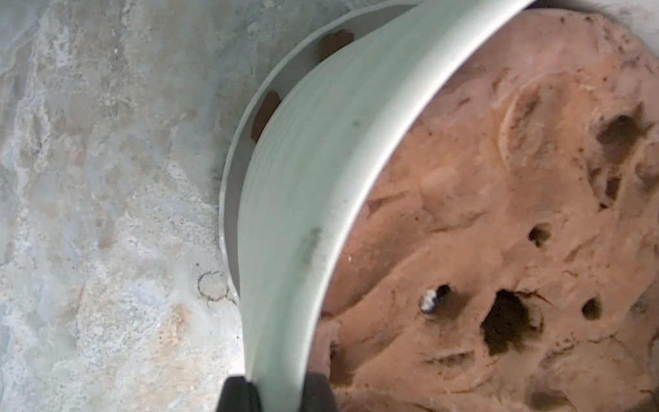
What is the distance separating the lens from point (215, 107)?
0.750ft

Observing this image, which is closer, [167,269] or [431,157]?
[431,157]

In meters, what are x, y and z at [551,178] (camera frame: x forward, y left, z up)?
(0.126, -0.059, 0.008)

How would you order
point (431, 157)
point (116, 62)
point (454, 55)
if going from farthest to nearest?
point (116, 62), point (431, 157), point (454, 55)

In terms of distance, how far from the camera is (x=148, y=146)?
225 millimetres

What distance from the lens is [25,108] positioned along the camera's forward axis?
206mm

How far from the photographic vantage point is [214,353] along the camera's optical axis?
261 mm

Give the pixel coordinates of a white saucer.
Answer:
(233, 170)

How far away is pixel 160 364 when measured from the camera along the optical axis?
0.835 ft

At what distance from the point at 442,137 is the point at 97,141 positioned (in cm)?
18.5

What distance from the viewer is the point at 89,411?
0.251 metres

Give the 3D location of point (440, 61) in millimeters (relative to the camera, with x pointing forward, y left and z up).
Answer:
(70, -17, 22)

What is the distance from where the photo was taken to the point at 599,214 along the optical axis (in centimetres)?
13.4

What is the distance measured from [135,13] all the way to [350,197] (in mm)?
195

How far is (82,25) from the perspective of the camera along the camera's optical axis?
20.3cm

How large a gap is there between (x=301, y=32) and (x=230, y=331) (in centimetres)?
16.4

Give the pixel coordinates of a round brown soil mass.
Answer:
[538,224]

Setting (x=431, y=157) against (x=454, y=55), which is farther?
(x=431, y=157)

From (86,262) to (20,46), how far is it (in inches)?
4.42
